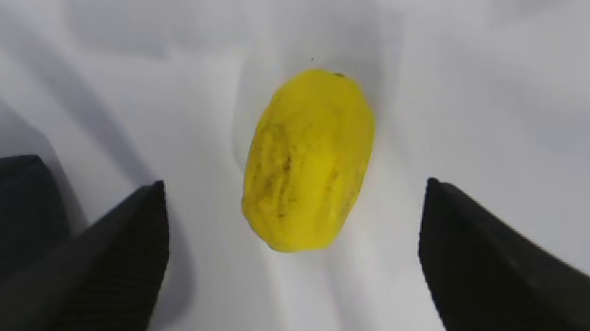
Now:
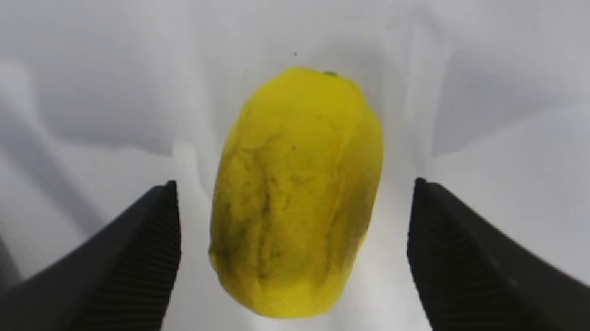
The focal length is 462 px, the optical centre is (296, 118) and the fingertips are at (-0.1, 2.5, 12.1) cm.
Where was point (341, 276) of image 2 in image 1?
[337, 222]
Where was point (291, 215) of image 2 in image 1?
[304, 172]
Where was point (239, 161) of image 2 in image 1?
[269, 133]
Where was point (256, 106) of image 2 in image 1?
[283, 95]
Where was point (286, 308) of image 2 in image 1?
[297, 241]
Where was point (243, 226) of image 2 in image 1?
[269, 180]
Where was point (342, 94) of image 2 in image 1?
[345, 90]
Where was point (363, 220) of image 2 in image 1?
[356, 183]
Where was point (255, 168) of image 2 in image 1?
[280, 138]
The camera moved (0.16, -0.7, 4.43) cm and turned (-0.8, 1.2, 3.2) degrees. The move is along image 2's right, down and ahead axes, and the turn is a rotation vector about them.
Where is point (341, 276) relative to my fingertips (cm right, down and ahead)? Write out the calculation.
In image 1: (337, 222)
Lens distortion: small
Without the rotation = (337, 222) rotated by (0.8, -1.2, -3.2) degrees = (333, 213)
Parallax in y = 213 - 276 = -63 px
Pixels from centre = 213 - 118 = 95 px
Depth = (focal length * move down - pixels from centre * move ahead) / parallax = (462 * (-0.7) - 95 * 4.43) / (-63) = (-323.4 - 420.85) / (-63) = -744.25 / (-63) = 11.8 cm
Right of the camera = (x - centre x) * depth / focal length = (341 - 296) * 11.8 / 462 = 1.1 cm
Down from the camera = (y - centre y) * depth / focal length = (276 - 118) * 11.8 / 462 = 4.0 cm
Offset = (right, down, depth) - fingertips = (1.1, 4.0, 11.8) - (-0.1, 2.5, 12.1) = (1.2, 1.5, -0.3) cm
Would closing now pinch that exact spot? maybe
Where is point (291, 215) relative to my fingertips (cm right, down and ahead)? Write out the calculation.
In image 1: (304, 172)
Lens distortion: small
Without the rotation = (304, 172) rotated by (0.8, -1.2, -3.2) degrees = (297, 165)
Parallax in y = 165 - 215 = -50 px
Pixels from centre = 165 - 118 = 47 px
Depth = (focal length * move down - pixels from centre * move ahead) / parallax = (462 * (-0.7) - 47 * 4.43) / (-50) = (-323.4 - 208.21) / (-50) = -531.61 / (-50) = 10.6 cm
Right of the camera = (x - centre x) * depth / focal length = (291 - 296) * 10.6 / 462 = -0.1 cm
Down from the camera = (y - centre y) * depth / focal length = (215 - 118) * 10.6 / 462 = 2.2 cm
Offset = (right, down, depth) - fingertips = (-0.1, 2.2, 10.6) - (-0.1, 2.5, 12.1) = (0.0, -0.3, -1.5) cm
Would closing now pinch that exact spot? yes
